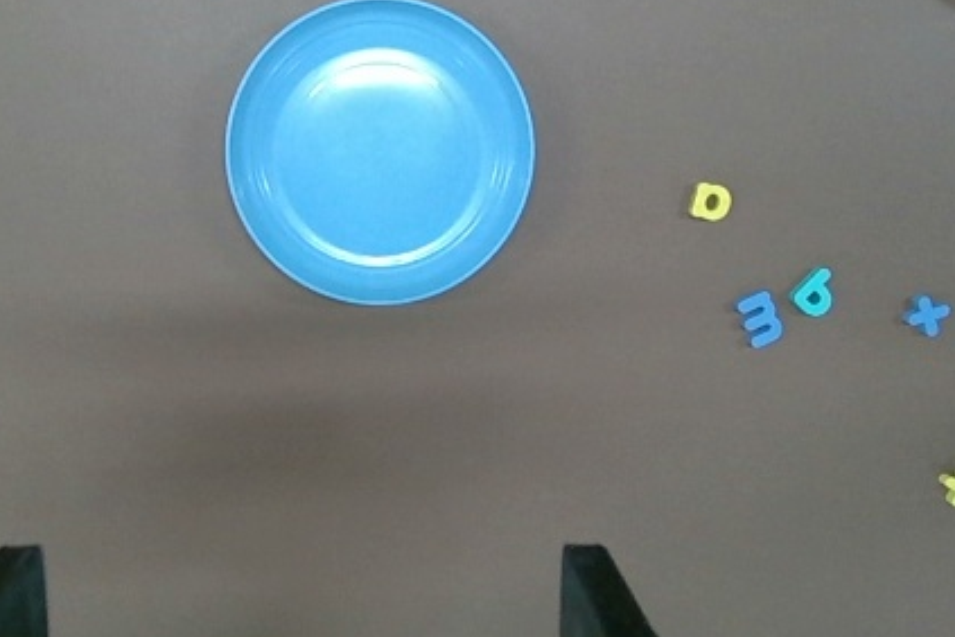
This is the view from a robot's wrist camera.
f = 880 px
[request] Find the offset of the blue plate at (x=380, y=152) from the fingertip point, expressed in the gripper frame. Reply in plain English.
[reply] Relative to the gripper's fingertips, the blue plate at (x=380, y=152) is positioned 0.9 inches right, 3.1 inches up and 16.6 inches forward.
